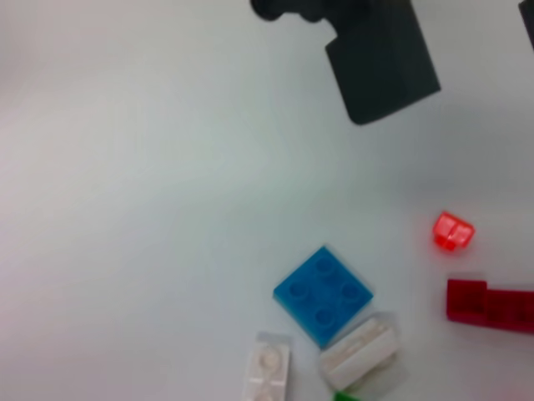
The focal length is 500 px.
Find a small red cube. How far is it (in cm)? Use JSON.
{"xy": [452, 229], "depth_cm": 22.7}
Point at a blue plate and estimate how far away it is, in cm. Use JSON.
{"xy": [323, 294], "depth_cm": 21.7}
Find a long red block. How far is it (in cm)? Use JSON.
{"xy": [490, 304], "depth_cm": 21.5}
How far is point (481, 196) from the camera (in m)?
0.25
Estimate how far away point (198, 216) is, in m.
0.24
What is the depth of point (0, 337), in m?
0.22
